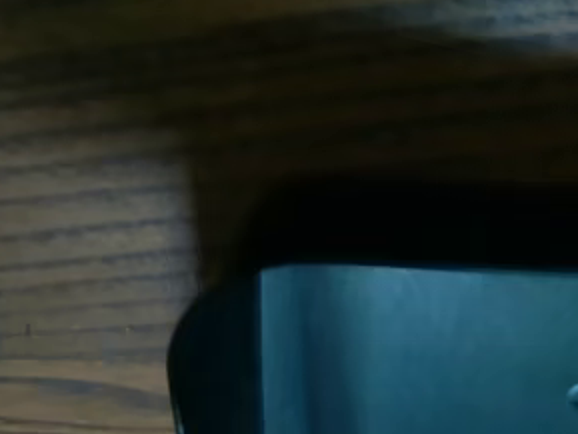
[request] Camera-to-point at <141, 271> range?
[reply] 14.5 centimetres
[request] How far off is the point at <385, 335> from whoever took this picture?
[reply] 14.5 centimetres
[request] How far is the point at <279, 397> from where the picture was taken?
[reply] 15.3 centimetres
[request] How much distance lies between the point at <109, 113> and the point at <237, 135>, point to point?
[reply] 2.4 centimetres
[request] what is distance of the point at <237, 135> to the camera
[reply] 12.8 centimetres
[request] What's the 3D distance the point at <7, 271> to the point at <279, 397>?
[reply] 6.7 centimetres
